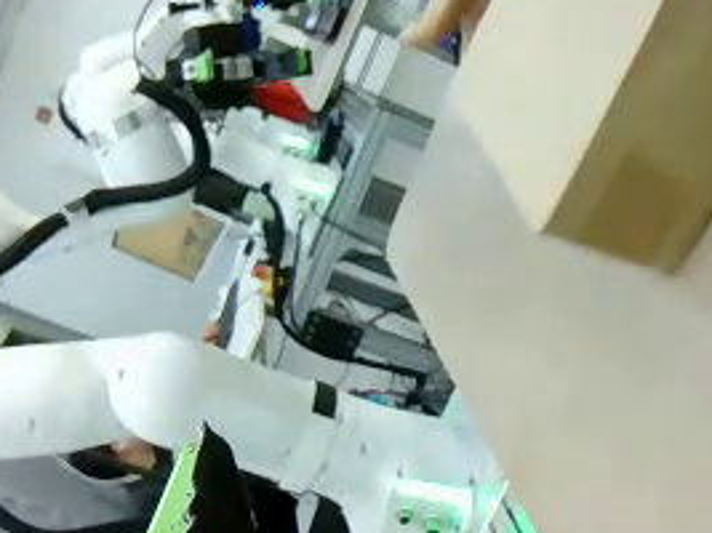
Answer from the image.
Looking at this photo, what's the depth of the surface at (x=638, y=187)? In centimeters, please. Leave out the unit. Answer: 47.0
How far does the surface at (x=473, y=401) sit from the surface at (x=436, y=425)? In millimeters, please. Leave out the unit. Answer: 304
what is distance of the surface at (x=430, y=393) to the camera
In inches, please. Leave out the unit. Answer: 106.3
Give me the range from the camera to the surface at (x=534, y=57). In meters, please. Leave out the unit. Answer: 0.552
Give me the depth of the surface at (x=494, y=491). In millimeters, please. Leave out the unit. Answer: 939
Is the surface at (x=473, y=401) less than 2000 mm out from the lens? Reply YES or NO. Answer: YES
